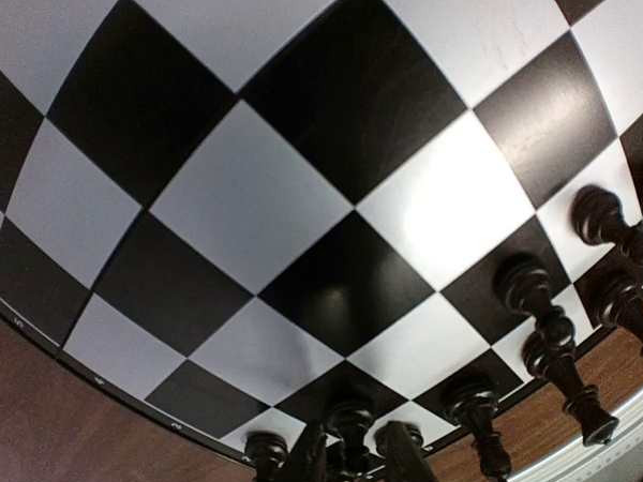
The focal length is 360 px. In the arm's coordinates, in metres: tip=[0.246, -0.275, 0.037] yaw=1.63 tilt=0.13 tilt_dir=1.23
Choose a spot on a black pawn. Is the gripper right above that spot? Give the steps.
Black pawn: at (598, 222)
Going straight down, the gripper lands at: (356, 436)
Gap right in the image ≈ 0.062 m
Gap up in the image ≈ 0.061 m
Image right, in the arm's axes = (cos(yaw), sin(yaw)) = (cos(1.63), sin(1.63)) = (-0.059, 0.998)
Image up, in the arm's axes = (-sin(yaw), cos(yaw)) = (-0.998, -0.059)
Move = gap right * image right + gap up * image up = 0.062 * (-0.059, 0.998) + 0.061 * (-0.998, -0.059) = (-0.065, 0.058) m
Target = tip + move = (0.246, -0.275) + (-0.065, 0.058) = (0.181, -0.217) m
Length of the move = sqrt((-0.065)^2 + 0.058^2) = 0.087 m
Lined up (within 0.02 m)? 0.087 >= 0.02, so no
